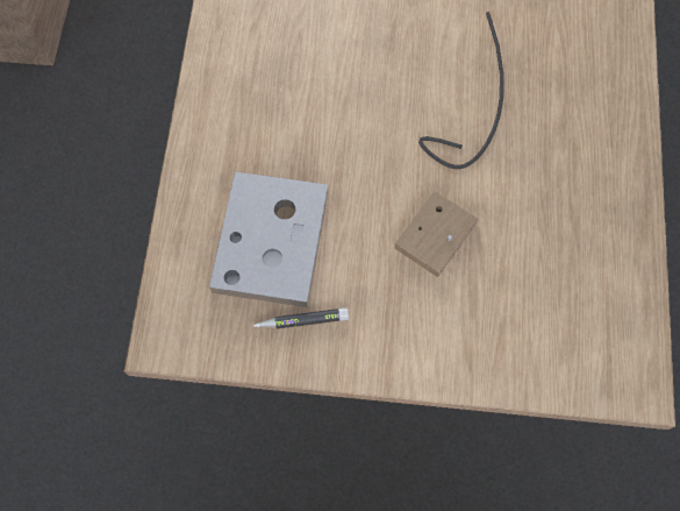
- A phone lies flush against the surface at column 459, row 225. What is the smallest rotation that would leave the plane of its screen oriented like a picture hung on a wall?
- 90 degrees
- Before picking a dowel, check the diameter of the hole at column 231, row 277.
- 0.8 inches
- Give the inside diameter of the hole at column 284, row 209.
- 1.2 inches
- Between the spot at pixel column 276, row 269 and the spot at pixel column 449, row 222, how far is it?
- 9.4 inches
